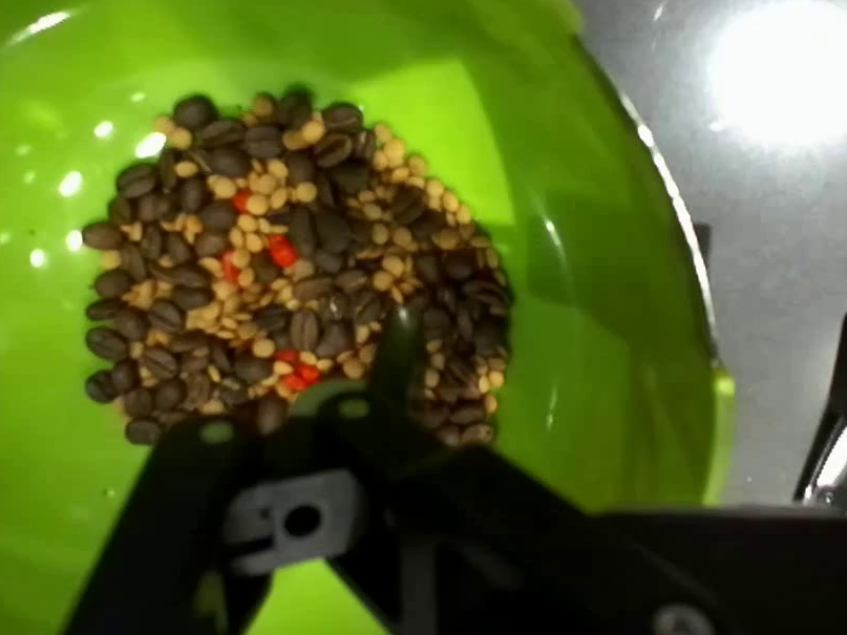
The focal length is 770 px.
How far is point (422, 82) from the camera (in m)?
0.189
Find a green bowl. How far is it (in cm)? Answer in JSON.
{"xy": [41, 1], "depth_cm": 16.2}
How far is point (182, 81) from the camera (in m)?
0.197
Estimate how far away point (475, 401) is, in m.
0.209
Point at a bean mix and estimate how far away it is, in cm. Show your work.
Pixel: (288, 229)
Edges: (102, 266), (501, 268)
Apparent size = √((501 - 102)² + (268 - 266)²) = 399 px
True size ≈ 10.9 cm
Distance from the camera = focal length · true size / apparent size = 770 · 10.9 / 399 = 21.0 cm
